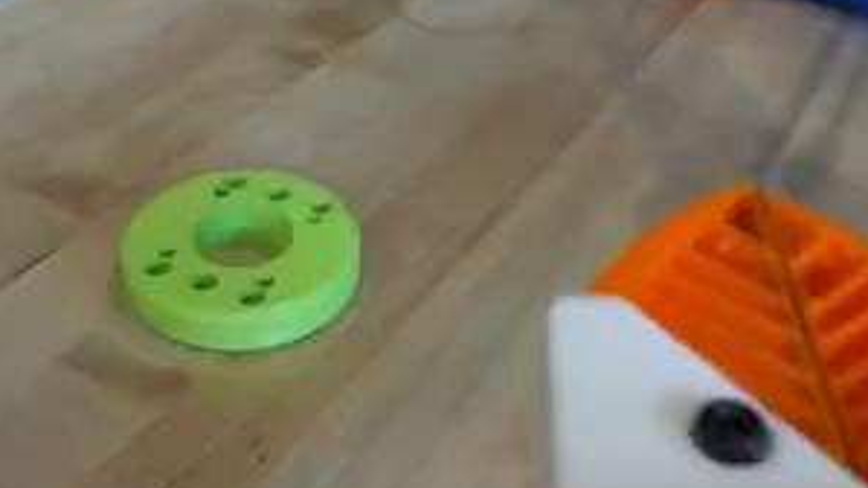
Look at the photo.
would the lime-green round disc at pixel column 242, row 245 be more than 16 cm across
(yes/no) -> no
